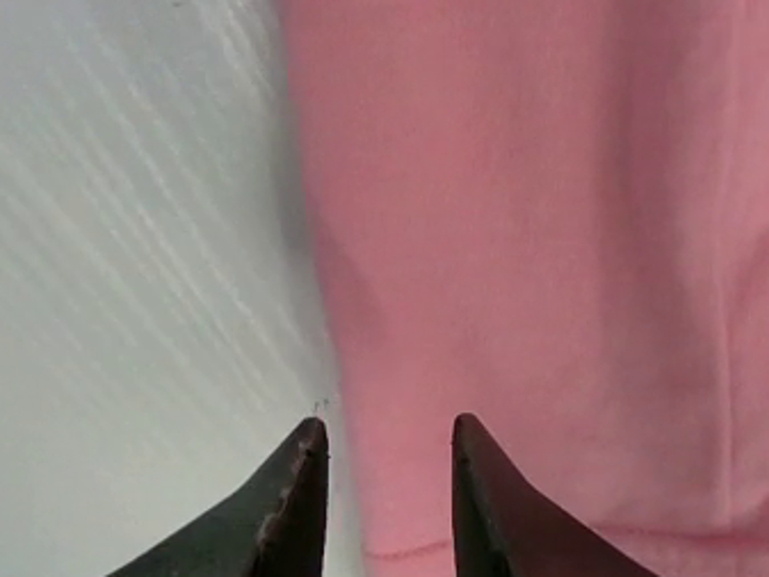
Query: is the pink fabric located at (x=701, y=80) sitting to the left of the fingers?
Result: No.
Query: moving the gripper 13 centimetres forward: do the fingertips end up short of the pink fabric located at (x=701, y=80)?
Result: No.
